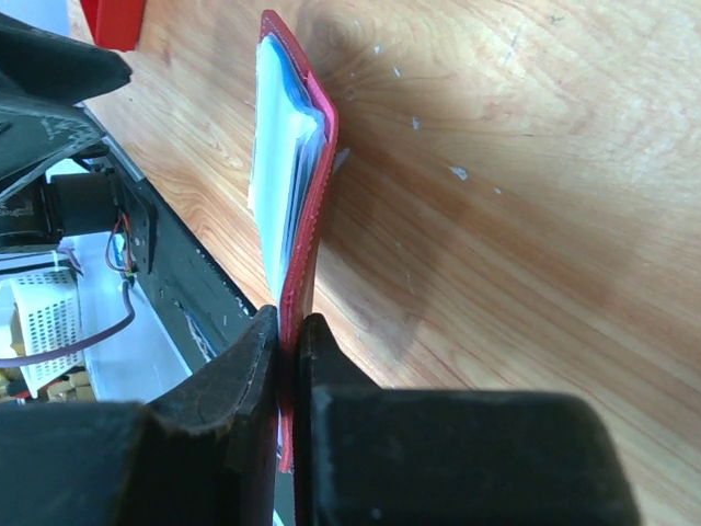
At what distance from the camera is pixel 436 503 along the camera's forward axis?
30mm

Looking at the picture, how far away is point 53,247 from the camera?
1.391ft

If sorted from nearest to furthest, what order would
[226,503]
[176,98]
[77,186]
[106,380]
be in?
[226,503] → [176,98] → [77,186] → [106,380]

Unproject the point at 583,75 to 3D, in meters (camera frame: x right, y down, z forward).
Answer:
(0.061, -0.050, 0.128)

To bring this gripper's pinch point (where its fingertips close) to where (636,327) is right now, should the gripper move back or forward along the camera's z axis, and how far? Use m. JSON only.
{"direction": "back", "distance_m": 0.019}

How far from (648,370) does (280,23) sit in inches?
6.84

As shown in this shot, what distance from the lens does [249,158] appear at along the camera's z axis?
0.885ft

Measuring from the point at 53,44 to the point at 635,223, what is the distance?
0.240m

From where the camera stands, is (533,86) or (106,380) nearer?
(533,86)

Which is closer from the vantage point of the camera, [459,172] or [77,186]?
[459,172]

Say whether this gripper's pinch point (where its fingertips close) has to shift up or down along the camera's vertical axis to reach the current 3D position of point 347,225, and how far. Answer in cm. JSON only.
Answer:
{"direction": "up", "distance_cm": 3.4}

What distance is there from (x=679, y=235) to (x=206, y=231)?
0.287 m

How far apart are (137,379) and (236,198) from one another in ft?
1.317

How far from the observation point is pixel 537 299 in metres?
0.150

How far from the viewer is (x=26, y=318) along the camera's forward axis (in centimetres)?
76.0

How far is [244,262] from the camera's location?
0.978 feet

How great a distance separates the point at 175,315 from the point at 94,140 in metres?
0.244

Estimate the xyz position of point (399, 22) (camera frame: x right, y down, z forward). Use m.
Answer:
(0.017, -0.087, 0.171)

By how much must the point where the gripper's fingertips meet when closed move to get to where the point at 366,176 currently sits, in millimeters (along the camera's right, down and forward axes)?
(25, -53, 50)

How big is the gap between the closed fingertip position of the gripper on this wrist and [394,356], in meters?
0.071

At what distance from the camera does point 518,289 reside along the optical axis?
15.4 centimetres

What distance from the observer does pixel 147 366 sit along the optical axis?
530 mm

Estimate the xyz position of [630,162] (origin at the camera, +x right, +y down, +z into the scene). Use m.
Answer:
(0.070, -0.025, 0.124)

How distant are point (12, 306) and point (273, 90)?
89.9 cm

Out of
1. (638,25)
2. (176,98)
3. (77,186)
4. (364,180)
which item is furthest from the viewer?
(77,186)

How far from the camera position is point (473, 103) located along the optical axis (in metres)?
0.154

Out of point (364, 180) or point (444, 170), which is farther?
point (364, 180)
